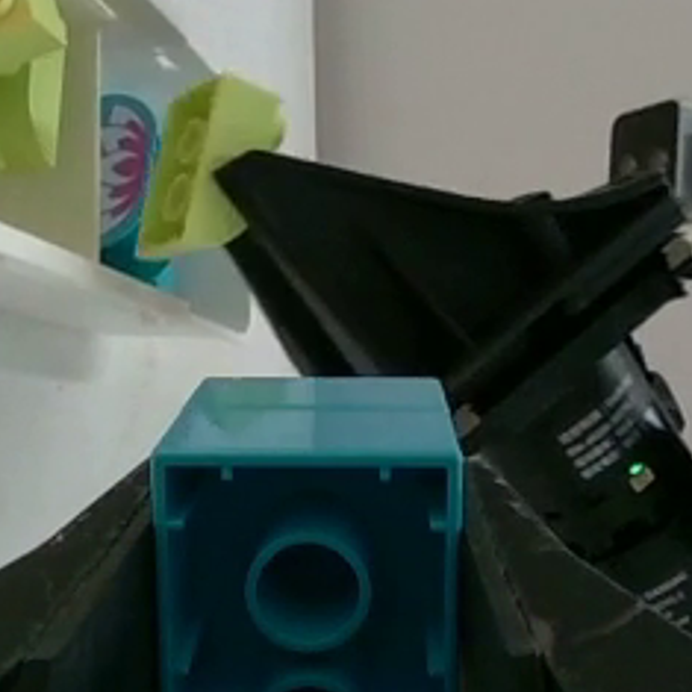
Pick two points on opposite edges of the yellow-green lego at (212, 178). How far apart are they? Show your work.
Real span ≈ 4.7 cm
Opposite edges: (194, 252), (237, 78)
Span in pixels = √((237 − 194)² + (252 − 78)²) = 179 px
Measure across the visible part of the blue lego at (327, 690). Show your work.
Real span ≈ 2.9 cm
Opposite edges: (163, 690), (454, 690)
Span in pixels = 454 − 163 = 291 px
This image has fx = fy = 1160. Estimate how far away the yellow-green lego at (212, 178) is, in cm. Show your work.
Distance = focal length × real span ÷ span in pixels = 1160 × 4.7 ÷ 179 = 30.5 cm
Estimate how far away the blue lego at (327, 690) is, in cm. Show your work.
Distance = focal length × real span ÷ span in pixels = 1160 × 2.9 ÷ 291 = 11.6 cm
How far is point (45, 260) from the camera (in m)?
0.266
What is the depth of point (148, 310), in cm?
34.4
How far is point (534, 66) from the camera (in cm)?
87.5
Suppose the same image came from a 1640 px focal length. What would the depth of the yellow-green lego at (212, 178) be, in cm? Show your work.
Distance = focal length × real span ÷ span in pixels = 1640 × 4.7 ÷ 179 = 43.1 cm
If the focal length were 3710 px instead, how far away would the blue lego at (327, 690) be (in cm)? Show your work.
Distance = focal length × real span ÷ span in pixels = 3710 × 2.9 ÷ 291 = 37.0 cm
